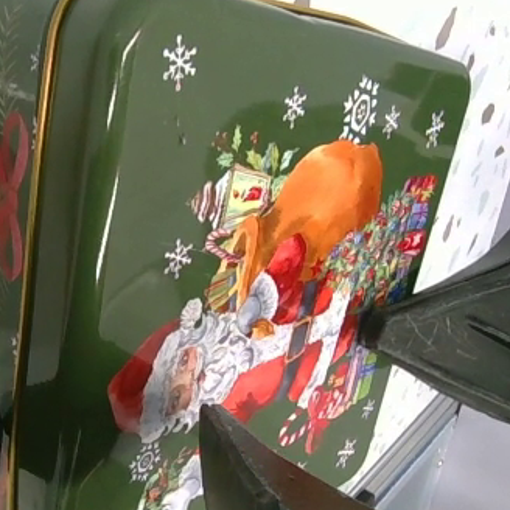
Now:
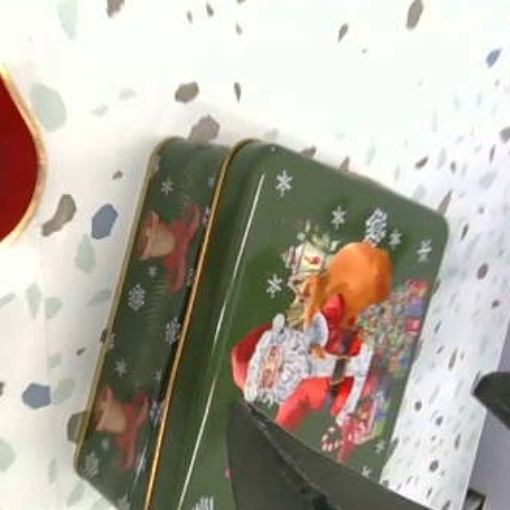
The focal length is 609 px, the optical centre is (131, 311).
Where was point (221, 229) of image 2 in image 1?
[62, 173]
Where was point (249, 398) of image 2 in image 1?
[153, 435]
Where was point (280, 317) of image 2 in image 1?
[194, 304]
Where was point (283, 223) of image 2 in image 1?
[187, 143]
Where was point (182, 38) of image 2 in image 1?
out of view
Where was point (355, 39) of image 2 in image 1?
out of view
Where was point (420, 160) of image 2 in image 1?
out of view
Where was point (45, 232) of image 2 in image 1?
out of view
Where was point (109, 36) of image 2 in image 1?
out of view
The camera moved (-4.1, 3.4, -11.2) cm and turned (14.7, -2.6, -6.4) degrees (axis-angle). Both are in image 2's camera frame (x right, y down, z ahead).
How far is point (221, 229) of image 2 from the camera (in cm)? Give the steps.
Same point in image 1: (62, 173)
Lens distortion: small
With the camera's turn undone = (62, 173) rotated by (-14.7, 2.6, 6.4) degrees = (98, 326)
Shift in x = 98 - 221 = -123 px
Pixels from centre = 98 - 131 = -33 px
Depth = (focal length · move right - pixels from centre · move ahead) / shift = (609 · (-4.1) - (-33) · (-11.2)) / (-123) = (-2496.9 - 369.6) / (-123) = -2866.5 / (-123) = 23.3 cm
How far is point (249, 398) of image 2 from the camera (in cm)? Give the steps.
Same point in image 1: (153, 435)
Lens distortion: small
With the camera's turn undone = (153, 435) rotated by (-14.7, 2.6, 6.4) degrees = (160, 615)
Shift in y = 615 - 398 = 217 px
Pixels from centre = 615 - 311 = 304 px
Depth = (focal length · move down - pixels from centre · move ahead) / shift = (609 · 3.4 - 304 · (-11.2)) / 217 = (2070.6 - (-3404.8)) / 217 = 5475.4 / 217 = 25.2 cm
